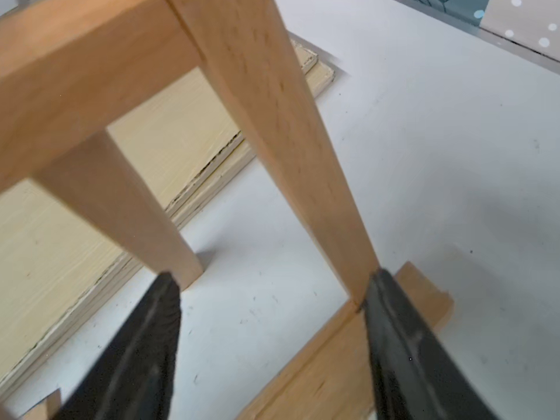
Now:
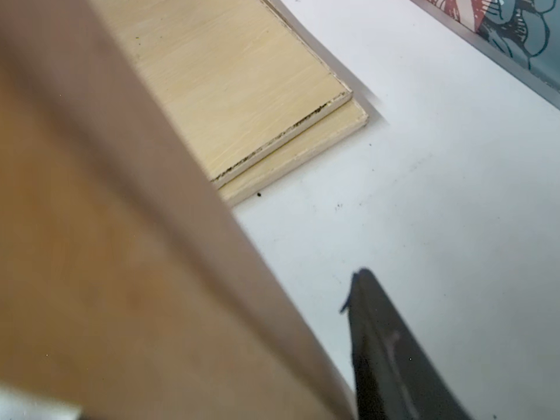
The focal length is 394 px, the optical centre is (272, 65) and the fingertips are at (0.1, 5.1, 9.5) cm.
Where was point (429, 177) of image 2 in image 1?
[388, 106]
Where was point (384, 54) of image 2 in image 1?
[334, 24]
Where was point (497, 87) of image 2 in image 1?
[425, 29]
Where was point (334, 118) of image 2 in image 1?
[308, 77]
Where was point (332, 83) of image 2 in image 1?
[300, 52]
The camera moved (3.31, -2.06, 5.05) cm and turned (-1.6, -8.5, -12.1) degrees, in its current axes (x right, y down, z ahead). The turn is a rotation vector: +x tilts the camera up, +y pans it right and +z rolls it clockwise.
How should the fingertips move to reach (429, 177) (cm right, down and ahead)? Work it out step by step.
In image 1: (388, 106)
Lens distortion: small, but non-square pixels can throw off triangulation
Depth by eye ≈ 25.6 cm
Right of the camera ≈ 10.2 cm
Down from the camera ≈ 6.8 cm
Offset = (right, down, depth) - fingertips = (10.2, 6.8, 25.6) - (0.1, 5.1, 9.5) = (10.1, 1.7, 16.1) cm
Between the fingers? no
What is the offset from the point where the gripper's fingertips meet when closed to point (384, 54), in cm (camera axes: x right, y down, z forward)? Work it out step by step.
In image 1: (334, 24)
Lens distortion: small, but non-square pixels can throw off triangulation
Depth by eye ≈ 32.6 cm
Right of the camera = (x - centre x) * depth / focal length = (384 - 272) * 32.6 / 394 = 9.3 cm
Down from the camera = (y - centre y) * depth / focal length = (54 - 65) * 32.6 / 394 = -0.9 cm
Offset = (right, down, depth) - fingertips = (9.3, -0.9, 32.6) - (0.1, 5.1, 9.5) = (9.2, -6.0, 23.1) cm
Between the fingers? no
